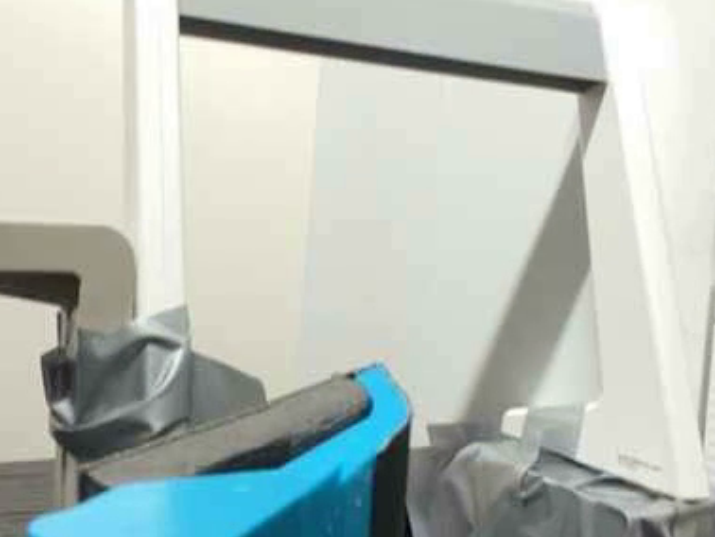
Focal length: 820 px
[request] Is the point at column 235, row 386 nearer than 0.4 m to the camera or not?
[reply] Yep
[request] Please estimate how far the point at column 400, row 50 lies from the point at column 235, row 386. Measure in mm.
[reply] 207
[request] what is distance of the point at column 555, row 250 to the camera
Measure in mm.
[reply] 542
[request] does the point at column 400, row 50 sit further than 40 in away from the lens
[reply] Nope
